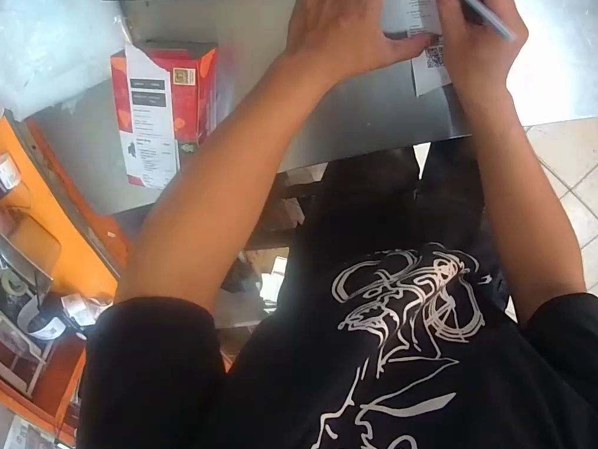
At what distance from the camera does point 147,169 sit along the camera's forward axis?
1.334ft

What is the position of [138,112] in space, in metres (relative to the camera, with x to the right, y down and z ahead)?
(-0.181, -0.120, 0.362)

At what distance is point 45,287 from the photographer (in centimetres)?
72.4

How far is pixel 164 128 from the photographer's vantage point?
0.369m

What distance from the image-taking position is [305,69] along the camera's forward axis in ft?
1.001

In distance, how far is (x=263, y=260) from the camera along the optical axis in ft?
3.976

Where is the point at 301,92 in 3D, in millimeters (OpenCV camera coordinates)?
(0, -117, 309)

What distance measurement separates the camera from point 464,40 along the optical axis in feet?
0.839

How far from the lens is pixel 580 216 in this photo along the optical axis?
50.90 inches

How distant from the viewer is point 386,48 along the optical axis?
31.0 centimetres

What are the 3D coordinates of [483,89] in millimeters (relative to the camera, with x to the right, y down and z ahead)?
(162, -120, 277)

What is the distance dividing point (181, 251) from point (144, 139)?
192mm

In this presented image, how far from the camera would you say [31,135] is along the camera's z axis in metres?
0.507
